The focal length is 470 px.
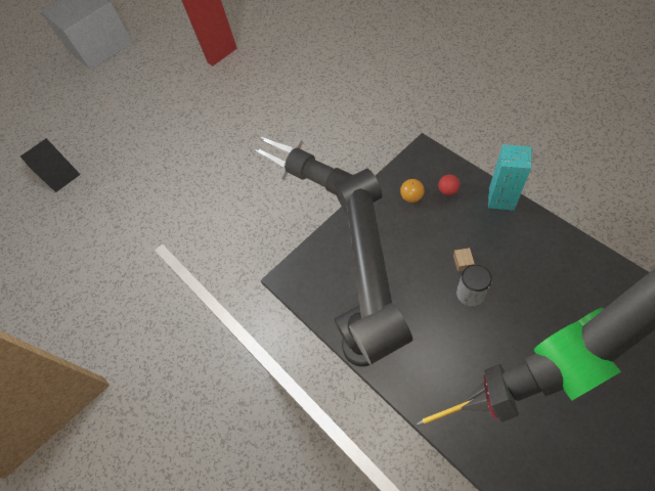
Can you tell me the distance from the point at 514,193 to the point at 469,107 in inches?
49.73

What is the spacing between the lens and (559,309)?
1235mm

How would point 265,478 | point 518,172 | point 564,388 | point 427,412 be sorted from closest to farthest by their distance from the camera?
point 564,388 < point 427,412 < point 518,172 < point 265,478

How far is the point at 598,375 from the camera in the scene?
2.413 feet

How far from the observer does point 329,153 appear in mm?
2397

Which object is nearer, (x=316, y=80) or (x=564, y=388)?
(x=564, y=388)

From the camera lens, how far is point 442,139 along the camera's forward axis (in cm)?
235.6

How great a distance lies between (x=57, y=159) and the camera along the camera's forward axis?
2381 mm

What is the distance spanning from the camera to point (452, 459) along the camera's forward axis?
3.596 ft

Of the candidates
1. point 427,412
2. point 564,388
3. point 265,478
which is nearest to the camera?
point 564,388

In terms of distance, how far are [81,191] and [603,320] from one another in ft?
8.083

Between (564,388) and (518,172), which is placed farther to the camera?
(518,172)

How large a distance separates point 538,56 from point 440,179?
160.1 cm

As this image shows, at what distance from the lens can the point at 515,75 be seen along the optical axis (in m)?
2.505

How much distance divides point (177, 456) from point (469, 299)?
1266 millimetres

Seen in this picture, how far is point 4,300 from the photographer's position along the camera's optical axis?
2207 millimetres

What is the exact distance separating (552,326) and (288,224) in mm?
1299

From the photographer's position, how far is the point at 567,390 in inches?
30.27

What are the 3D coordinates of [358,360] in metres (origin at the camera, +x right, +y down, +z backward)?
(0.079, 0.291, -1.197)

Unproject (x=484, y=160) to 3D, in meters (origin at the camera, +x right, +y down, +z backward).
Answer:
(0.751, -0.408, -2.266)

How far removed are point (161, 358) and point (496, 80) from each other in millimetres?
2144

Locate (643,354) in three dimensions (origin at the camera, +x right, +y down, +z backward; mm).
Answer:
(770, 266, -1157)

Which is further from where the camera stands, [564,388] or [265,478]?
[265,478]
